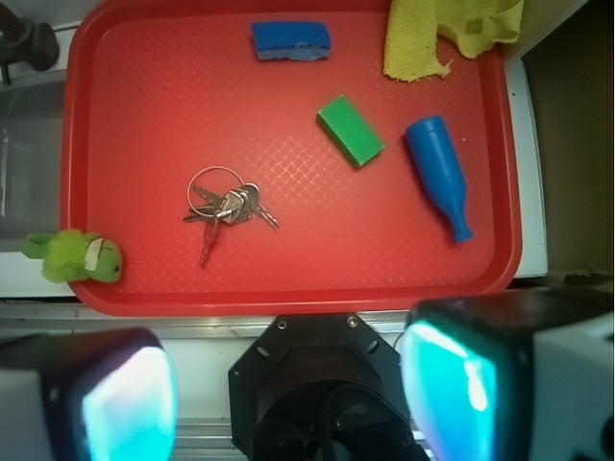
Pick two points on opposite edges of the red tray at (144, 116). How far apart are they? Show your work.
Real size ≈ 43.8 cm
Opposite edges: (62, 157), (513, 157)
Size in pixels = 513 - 62 = 451 px
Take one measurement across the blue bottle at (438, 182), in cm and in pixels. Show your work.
Real size ≈ 3.6 cm
Opposite edges: (424, 188), (462, 173)
Size in pixels = sqrt((462 - 424)^2 + (188 - 173)^2) = 41 px
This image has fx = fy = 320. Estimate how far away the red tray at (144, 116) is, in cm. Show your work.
Distance = focal length * real size / size in pixels = 320 * 43.8 / 451 = 31.1 cm
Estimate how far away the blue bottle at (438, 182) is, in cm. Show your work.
Distance = focal length * real size / size in pixels = 320 * 3.6 / 41 = 28.1 cm
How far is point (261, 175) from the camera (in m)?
0.308
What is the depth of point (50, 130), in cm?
31.8
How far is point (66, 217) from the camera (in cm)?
29.0
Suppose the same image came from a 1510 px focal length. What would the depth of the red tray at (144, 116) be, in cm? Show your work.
Distance = focal length * real size / size in pixels = 1510 * 43.8 / 451 = 146.6 cm
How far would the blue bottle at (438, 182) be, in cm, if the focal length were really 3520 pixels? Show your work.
Distance = focal length * real size / size in pixels = 3520 * 3.6 / 41 = 309.1 cm
